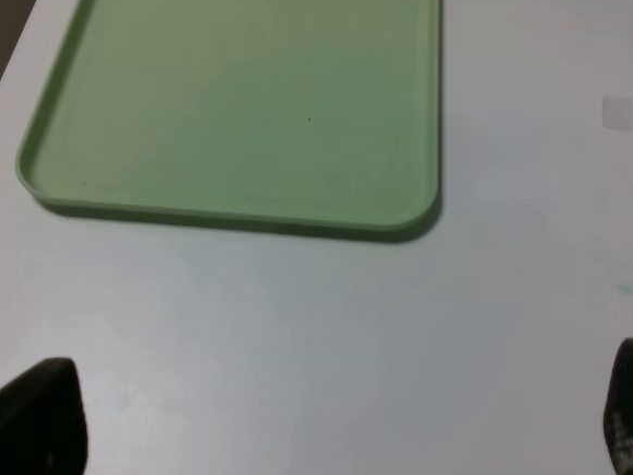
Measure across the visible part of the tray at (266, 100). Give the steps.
True size: about 26.3 cm
Edges: (40, 102), (438, 104)
Size in the image = sqrt((438 - 40)^2 + (104 - 102)^2) = 398 px
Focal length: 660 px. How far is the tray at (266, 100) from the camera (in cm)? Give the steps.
Depth = focal length * true size / size in the image = 660 * 26.3 / 398 = 43.6 cm
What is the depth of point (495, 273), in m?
0.380
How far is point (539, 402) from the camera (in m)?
0.343
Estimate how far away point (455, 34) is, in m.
0.476
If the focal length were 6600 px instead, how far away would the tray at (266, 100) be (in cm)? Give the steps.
Depth = focal length * true size / size in the image = 6600 * 26.3 / 398 = 436.1 cm
